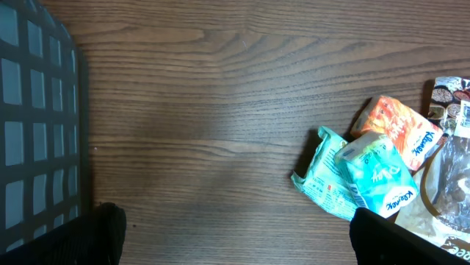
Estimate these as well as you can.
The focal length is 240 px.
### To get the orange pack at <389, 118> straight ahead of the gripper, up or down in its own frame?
down

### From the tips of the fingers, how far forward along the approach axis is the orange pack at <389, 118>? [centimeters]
roughly 16.2 centimeters

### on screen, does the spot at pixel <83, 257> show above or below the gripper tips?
below

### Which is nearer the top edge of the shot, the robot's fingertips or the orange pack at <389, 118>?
the orange pack at <389, 118>

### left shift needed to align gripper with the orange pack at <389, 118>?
no

